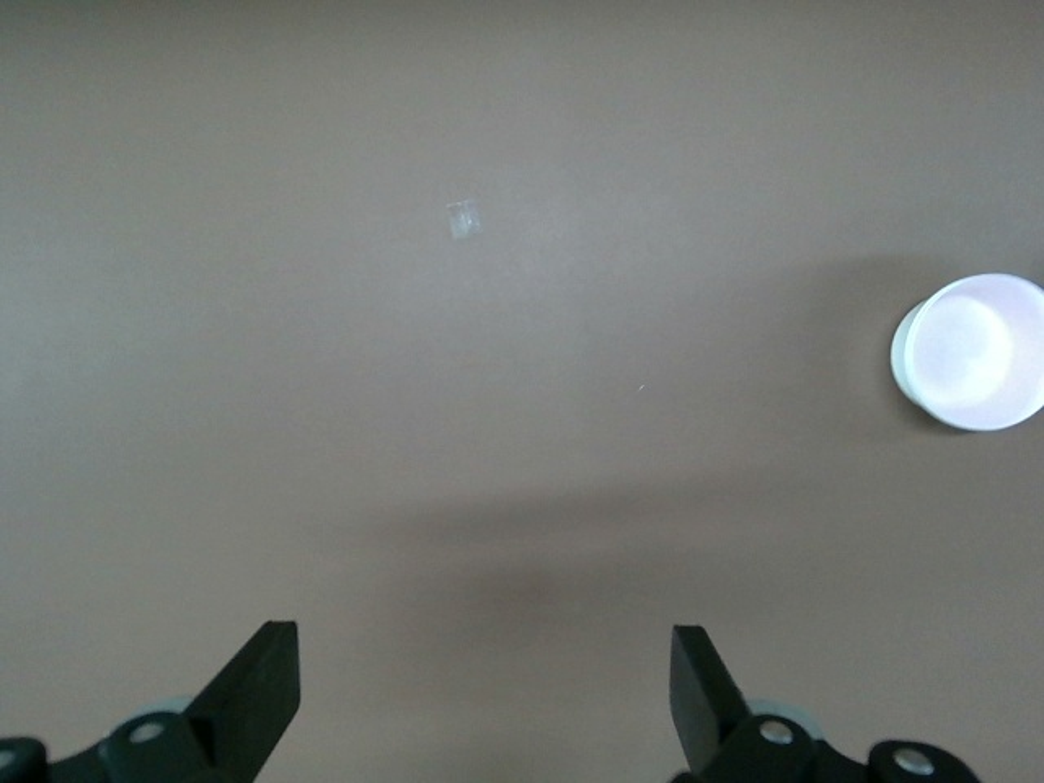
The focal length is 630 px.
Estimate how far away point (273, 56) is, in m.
0.526
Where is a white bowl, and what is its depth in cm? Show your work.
Position in the image: (969, 343)
Opposite edges: (967, 278), (967, 428)
Size in pixels = 428 - 278 = 150 px
Physical size: about 11.9 cm
Distance = focal length * physical size / size in pixels = 630 * 11.9 / 150 = 50.0 cm
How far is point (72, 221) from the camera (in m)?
0.542
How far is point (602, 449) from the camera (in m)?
0.544
